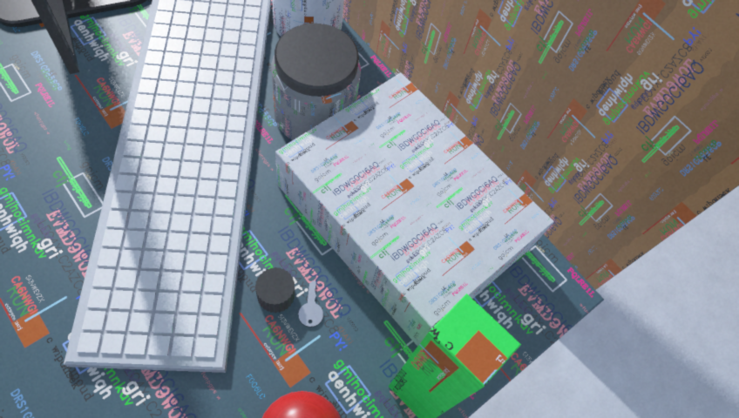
- What distance separates the box at <409, 203> from the camera?
- 0.531 m.
- Where along the depth axis is the jar at <313, 77>, counting from the camera?
- 0.540 m.
- Judging by depth only, is the key at <311, 309> nearer to the viewer than the surface at <169, 37>?
- Yes.
- Compute the depth of the cap at <275, 290> in camera coordinates.
- 0.522 m.
- At what distance from the camera does the surface at <212, 147> appear?
- 0.589 m.
